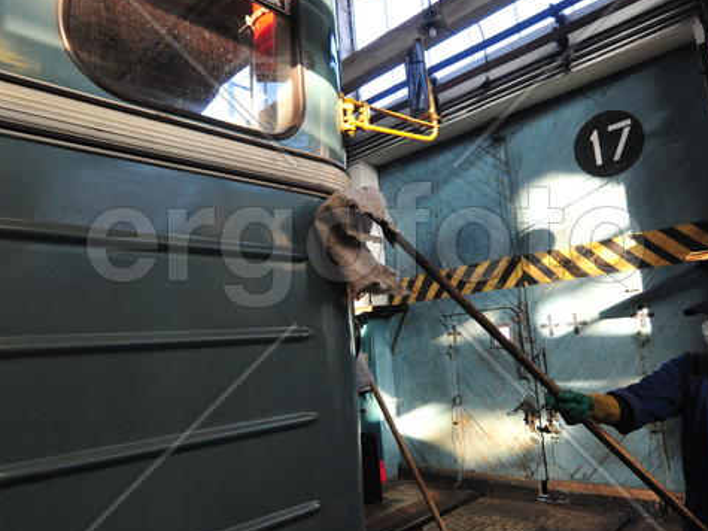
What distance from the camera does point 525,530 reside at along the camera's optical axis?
4.65 m

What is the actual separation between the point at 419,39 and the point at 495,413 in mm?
4455

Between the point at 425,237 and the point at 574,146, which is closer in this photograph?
the point at 574,146

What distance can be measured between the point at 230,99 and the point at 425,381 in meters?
5.97

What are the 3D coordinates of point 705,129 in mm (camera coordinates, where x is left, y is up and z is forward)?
(-3459, 1345, 4752)

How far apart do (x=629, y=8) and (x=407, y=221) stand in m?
3.82

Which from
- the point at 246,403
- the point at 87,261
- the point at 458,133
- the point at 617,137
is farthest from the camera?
the point at 458,133

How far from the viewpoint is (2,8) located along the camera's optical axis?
126 centimetres

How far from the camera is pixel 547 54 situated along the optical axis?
534 cm

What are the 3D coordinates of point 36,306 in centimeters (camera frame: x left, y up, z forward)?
(73, -9, 122)

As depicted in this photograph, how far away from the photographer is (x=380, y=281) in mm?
1817

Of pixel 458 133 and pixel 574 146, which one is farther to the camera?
pixel 458 133

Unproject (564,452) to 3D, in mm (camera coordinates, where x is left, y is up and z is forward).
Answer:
(-2323, -2034, 5538)

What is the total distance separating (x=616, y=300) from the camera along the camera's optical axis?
523 cm

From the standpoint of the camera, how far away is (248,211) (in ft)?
5.39

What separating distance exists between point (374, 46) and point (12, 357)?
5.65m

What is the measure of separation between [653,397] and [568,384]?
360 centimetres

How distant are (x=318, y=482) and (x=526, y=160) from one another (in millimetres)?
5354

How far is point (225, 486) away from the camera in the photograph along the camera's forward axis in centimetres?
146

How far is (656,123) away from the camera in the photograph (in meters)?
5.04

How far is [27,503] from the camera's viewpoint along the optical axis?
3.76 ft

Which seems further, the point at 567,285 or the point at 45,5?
the point at 567,285

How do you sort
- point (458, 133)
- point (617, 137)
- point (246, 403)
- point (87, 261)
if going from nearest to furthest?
point (87, 261) → point (246, 403) → point (617, 137) → point (458, 133)
